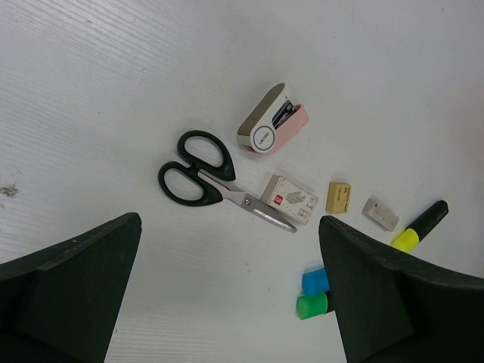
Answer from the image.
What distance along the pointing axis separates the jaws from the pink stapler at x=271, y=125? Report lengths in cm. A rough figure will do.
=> about 12 cm
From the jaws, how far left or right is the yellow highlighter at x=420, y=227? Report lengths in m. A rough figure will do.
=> 0.24 m right
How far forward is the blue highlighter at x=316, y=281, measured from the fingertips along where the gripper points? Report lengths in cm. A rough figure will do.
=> about 4 cm
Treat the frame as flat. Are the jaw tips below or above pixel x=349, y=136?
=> below
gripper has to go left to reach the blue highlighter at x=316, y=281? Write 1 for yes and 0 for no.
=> 0
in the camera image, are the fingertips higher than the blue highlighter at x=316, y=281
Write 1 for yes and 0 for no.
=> 1
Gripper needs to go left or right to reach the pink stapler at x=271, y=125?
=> right
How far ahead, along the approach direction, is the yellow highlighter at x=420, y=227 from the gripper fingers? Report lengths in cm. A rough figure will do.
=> about 12 cm
